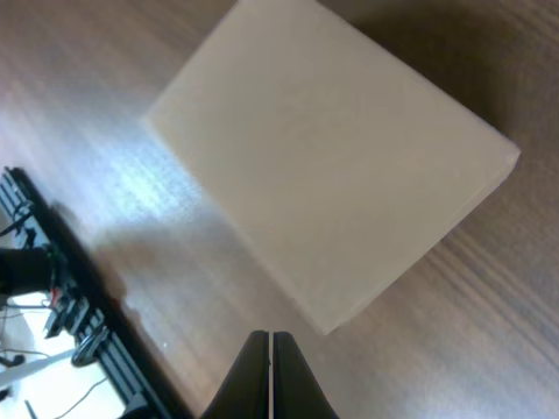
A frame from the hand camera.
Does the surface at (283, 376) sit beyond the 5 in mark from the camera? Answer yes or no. no
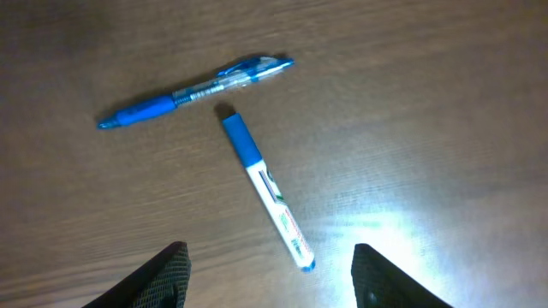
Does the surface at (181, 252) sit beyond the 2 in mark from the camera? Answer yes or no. yes
